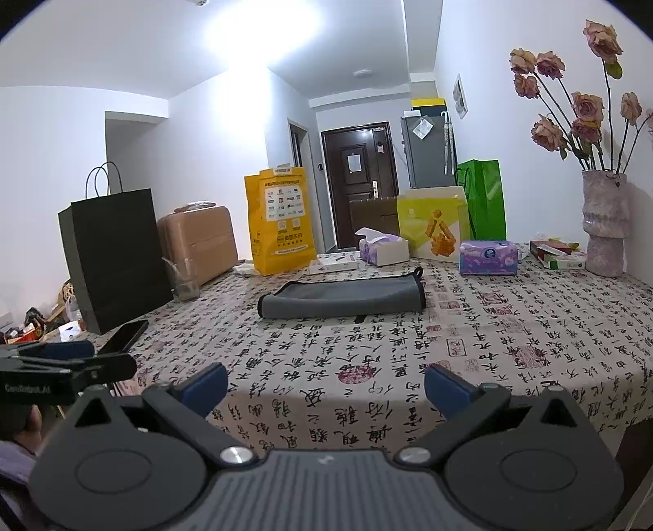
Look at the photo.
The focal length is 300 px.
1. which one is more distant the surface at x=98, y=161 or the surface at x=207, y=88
surface at x=207, y=88
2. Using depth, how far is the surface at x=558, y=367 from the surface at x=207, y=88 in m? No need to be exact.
4.0
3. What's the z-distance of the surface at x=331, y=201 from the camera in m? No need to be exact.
5.2
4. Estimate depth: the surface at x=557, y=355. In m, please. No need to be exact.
0.3
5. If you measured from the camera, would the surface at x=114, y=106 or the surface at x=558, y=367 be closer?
surface at x=558, y=367
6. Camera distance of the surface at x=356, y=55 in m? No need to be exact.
2.9
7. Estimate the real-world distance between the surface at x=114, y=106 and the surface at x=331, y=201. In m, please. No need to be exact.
3.9
